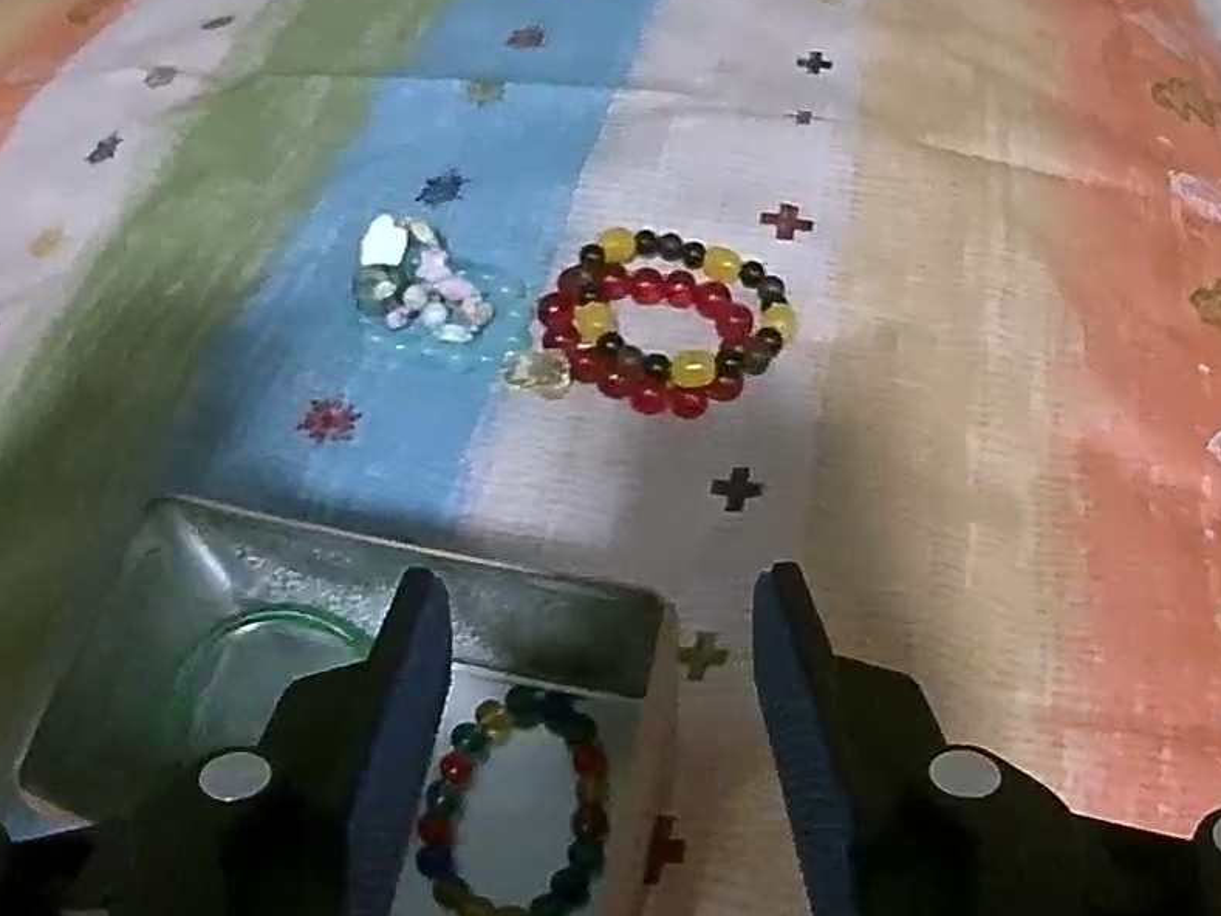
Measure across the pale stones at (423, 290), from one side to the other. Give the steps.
True size ≈ 3.8 cm
Opposite edges: (416, 328), (436, 231)
Size in pixels = sqrt((436 - 416)^2 + (328 - 231)^2) = 99 px
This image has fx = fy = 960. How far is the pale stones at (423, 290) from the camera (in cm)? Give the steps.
Depth = focal length * true size / size in pixels = 960 * 3.8 / 99 = 36.8 cm
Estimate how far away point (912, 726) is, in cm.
8.8
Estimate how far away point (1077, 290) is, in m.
0.332
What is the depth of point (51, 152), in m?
0.426
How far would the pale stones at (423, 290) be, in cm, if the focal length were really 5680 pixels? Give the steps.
Depth = focal length * true size / size in pixels = 5680 * 3.8 / 99 = 218.0 cm
